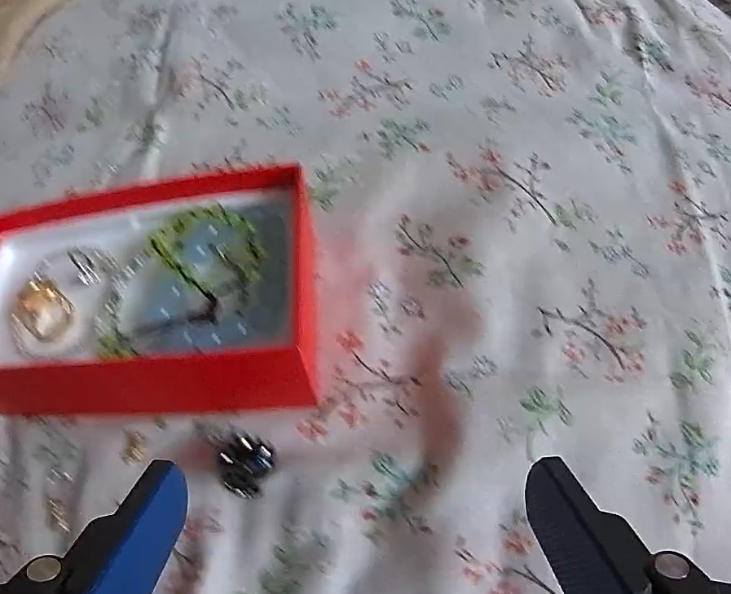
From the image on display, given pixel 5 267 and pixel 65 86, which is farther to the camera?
pixel 65 86

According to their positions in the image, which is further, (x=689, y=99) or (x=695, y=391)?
(x=689, y=99)

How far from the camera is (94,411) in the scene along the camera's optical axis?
0.681 feet

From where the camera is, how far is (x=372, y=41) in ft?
1.066

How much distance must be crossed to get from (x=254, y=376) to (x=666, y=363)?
7.34 inches

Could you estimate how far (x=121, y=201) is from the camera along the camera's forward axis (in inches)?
8.77

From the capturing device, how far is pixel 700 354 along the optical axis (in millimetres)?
208

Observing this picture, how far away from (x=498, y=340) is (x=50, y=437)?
0.734 ft

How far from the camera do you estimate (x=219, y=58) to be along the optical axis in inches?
12.87

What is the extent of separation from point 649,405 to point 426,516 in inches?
4.44

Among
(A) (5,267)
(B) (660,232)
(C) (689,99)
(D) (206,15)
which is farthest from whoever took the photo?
(D) (206,15)

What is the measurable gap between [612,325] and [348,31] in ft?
0.865

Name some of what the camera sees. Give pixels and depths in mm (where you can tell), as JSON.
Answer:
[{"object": "green beaded bracelet", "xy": [200, 255]}, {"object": "red box", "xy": [128, 385], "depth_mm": 186}]

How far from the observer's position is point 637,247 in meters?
0.243

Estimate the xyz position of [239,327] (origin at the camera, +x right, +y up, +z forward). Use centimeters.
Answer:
(-4.9, -1.2, 18.9)

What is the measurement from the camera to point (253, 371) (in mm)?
183

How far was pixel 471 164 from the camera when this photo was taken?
27.2cm

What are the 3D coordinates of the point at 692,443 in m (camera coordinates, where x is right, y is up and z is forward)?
(0.149, -0.064, 0.186)
